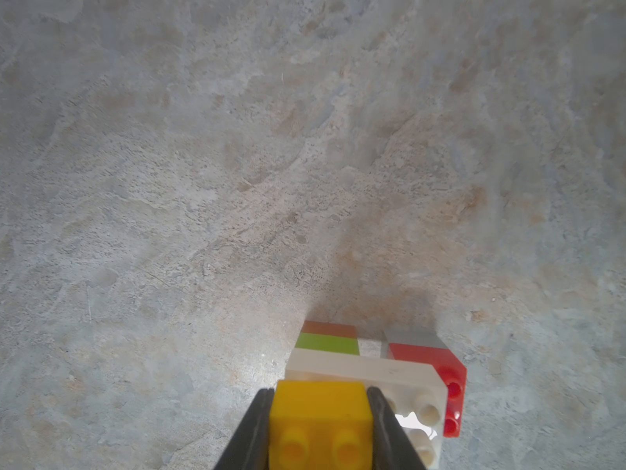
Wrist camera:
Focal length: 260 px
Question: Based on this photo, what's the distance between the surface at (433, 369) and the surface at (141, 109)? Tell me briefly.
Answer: Measured in 3D, the distance from the surface at (433, 369) to the surface at (141, 109) is 21.5cm.

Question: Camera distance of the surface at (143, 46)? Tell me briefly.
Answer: In this image, the depth of the surface at (143, 46) is roughly 17.2cm.

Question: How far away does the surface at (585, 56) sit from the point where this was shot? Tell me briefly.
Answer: The depth of the surface at (585, 56) is 14.3cm.

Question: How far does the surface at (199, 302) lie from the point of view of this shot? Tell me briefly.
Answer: In camera coordinates, the surface at (199, 302) has a depth of 17.1cm.

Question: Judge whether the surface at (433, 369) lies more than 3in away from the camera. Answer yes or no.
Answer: Yes.

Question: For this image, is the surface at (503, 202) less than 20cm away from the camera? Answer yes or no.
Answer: Yes.

